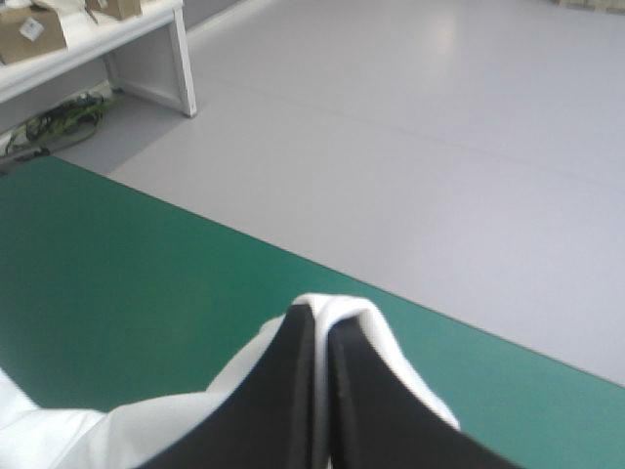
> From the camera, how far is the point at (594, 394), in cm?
59 cm
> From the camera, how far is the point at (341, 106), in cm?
262 cm
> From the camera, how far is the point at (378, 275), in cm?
172 cm
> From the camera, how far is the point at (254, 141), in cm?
237 cm
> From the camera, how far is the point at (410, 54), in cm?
310 cm
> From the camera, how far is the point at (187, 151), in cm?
232 cm
